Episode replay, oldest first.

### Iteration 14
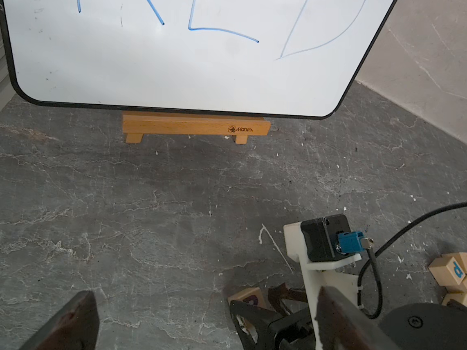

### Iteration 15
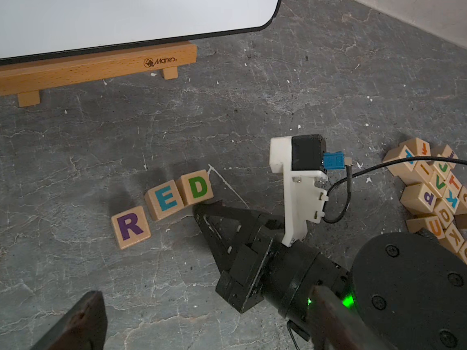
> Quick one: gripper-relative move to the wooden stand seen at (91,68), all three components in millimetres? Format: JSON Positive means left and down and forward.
{"left_mm": 108, "down_mm": -38, "forward_mm": 200}
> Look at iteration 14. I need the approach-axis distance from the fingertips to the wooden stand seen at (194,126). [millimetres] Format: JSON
{"answer_mm": 244}
